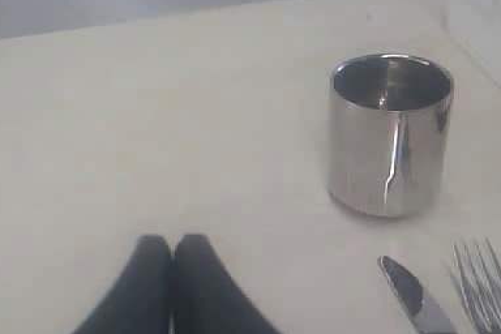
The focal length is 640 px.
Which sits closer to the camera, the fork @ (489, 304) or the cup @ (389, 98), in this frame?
The fork.
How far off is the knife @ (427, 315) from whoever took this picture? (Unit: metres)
0.313 metres.
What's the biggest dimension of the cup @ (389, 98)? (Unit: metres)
0.094 metres.
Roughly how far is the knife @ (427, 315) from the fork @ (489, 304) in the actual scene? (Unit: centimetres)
3.1 centimetres.
